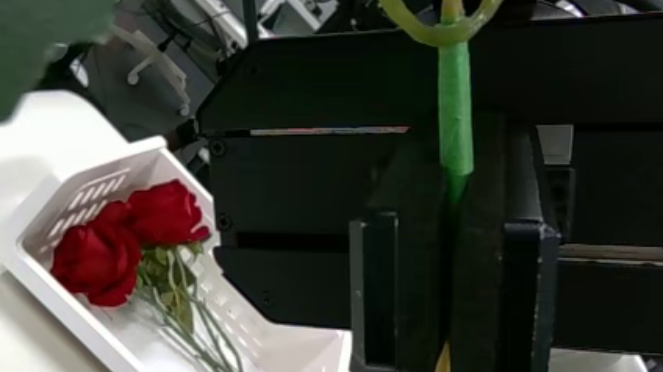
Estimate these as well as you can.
How wide does the red rose at (171,213) measure? Answer: ~78 mm
